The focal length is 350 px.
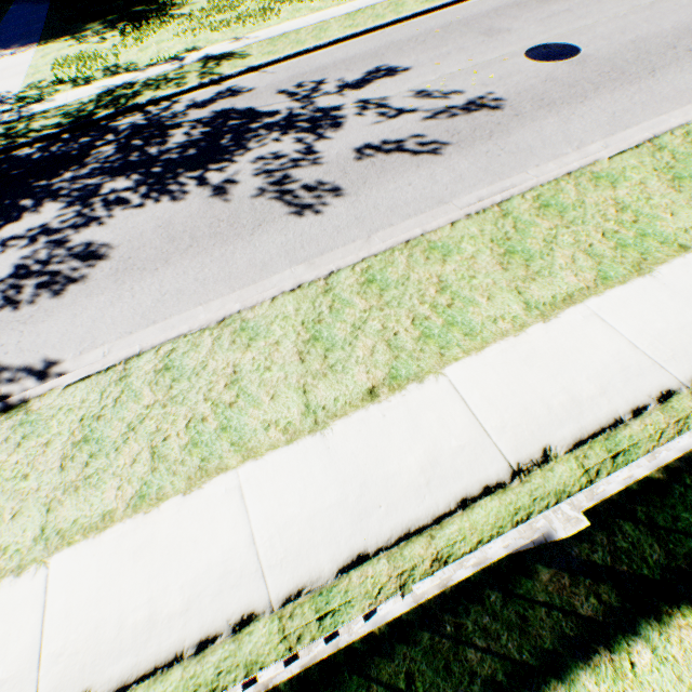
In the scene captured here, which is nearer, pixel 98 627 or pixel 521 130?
pixel 98 627

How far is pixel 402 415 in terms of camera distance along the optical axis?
3.35 m

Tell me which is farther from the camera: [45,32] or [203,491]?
[45,32]

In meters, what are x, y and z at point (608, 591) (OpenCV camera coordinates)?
(1.88, 1.76, 2.48)

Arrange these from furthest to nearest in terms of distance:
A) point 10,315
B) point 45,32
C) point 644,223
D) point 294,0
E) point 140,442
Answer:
1. point 45,32
2. point 294,0
3. point 10,315
4. point 644,223
5. point 140,442

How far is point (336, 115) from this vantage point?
749 cm

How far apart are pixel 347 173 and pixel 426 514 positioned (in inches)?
218

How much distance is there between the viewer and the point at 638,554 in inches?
101

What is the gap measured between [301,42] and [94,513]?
12916mm

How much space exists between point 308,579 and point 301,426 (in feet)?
4.14

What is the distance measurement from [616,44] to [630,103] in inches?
107

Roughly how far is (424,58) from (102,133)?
8377 millimetres

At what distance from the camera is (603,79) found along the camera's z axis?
670cm

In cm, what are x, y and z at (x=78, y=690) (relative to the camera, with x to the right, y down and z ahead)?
(-195, 251, 252)

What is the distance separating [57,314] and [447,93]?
8.33m

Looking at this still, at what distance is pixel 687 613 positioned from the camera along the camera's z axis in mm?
2361

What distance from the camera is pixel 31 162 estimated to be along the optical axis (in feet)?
27.8

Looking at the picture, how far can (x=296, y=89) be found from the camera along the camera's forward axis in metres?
8.66

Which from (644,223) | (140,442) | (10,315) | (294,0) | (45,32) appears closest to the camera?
(140,442)

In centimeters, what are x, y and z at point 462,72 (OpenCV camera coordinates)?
(262, -615, 779)

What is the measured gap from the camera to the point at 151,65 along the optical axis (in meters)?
11.4

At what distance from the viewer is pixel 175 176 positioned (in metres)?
6.96

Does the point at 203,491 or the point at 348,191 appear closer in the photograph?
the point at 203,491
